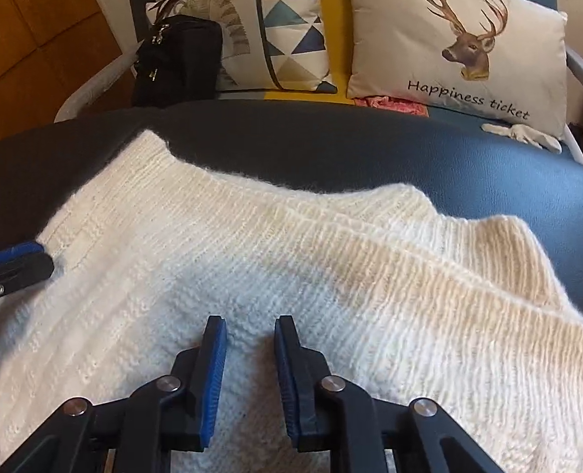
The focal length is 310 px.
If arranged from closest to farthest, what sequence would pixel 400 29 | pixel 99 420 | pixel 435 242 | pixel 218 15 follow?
pixel 99 420, pixel 435 242, pixel 400 29, pixel 218 15

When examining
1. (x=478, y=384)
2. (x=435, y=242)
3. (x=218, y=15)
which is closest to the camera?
(x=478, y=384)

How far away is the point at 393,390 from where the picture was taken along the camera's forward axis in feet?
0.328

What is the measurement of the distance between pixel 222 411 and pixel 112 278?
3.71 inches

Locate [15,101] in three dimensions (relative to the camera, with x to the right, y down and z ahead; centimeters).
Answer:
(-99.0, -52.2, 70.7)

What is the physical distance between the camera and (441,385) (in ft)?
0.323

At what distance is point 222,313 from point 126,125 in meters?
0.320

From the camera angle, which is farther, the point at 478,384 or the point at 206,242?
the point at 206,242

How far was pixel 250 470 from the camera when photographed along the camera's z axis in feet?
0.260

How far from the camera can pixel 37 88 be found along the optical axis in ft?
2.565

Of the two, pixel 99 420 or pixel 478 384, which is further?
pixel 478 384

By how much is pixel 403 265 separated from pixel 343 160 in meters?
0.107

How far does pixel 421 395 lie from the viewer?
0.097 metres

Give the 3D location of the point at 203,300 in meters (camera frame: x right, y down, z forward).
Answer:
(-0.039, 0.029, 0.132)

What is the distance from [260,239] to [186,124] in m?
0.204

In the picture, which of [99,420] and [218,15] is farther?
[218,15]

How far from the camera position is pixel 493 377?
0.317 ft

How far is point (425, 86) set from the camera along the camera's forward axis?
52.2cm

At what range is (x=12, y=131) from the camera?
73.4 cm

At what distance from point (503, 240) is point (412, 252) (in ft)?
0.187

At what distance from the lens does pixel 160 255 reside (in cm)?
15.2

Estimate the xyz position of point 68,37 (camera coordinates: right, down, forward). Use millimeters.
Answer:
(-880, -852, 820)

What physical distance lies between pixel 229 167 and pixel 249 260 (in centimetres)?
11.2
